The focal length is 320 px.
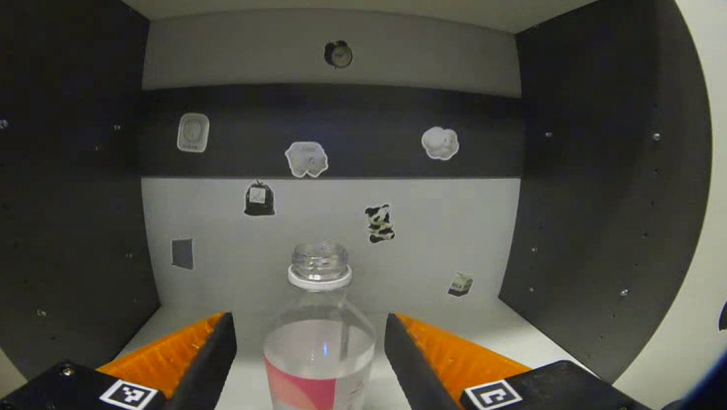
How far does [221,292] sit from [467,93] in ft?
1.336

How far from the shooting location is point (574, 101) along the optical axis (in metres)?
0.271

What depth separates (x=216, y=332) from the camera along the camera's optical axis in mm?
125

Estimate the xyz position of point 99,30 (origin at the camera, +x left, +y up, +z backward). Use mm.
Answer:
(239, 182, -172)

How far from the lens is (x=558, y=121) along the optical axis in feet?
0.992

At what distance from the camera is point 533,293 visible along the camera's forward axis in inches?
13.94

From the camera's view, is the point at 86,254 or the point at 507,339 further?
the point at 507,339

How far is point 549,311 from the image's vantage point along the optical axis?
31.6 cm

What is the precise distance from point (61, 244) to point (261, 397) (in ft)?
0.753

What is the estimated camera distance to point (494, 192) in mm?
378

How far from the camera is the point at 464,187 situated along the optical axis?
1.211ft

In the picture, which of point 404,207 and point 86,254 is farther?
point 404,207

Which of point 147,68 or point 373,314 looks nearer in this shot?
point 147,68

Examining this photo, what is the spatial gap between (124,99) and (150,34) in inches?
4.37

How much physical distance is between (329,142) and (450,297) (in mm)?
279

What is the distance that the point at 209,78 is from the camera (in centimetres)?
29.5

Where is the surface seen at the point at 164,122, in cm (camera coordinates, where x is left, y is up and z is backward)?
(22.3, 10.4, -29.5)

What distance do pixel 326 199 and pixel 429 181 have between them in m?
0.121

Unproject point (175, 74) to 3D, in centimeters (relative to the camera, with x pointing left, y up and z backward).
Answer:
(21.1, 16.7, -28.5)

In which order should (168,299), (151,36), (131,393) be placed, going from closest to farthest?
(131,393) < (151,36) < (168,299)

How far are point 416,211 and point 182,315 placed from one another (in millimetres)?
330

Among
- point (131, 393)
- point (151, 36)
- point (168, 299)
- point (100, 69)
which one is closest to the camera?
point (131, 393)

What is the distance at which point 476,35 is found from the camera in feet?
1.083
